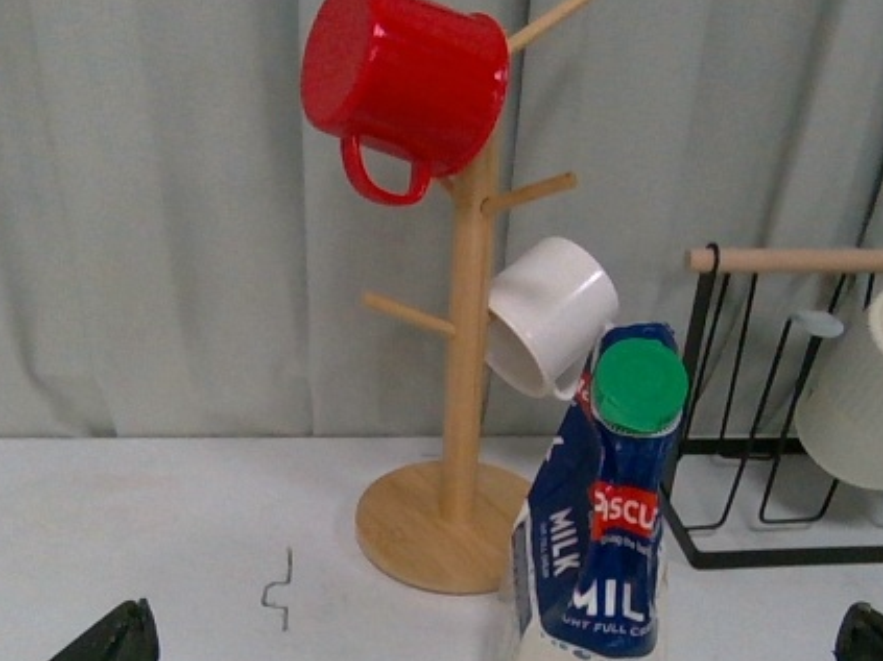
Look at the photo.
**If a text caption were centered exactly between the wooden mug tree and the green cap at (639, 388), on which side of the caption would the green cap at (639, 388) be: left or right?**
right

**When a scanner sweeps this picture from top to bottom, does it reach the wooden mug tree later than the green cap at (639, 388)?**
yes

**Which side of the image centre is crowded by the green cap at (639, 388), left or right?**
right

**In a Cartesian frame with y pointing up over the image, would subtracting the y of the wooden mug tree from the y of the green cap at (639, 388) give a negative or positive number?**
positive

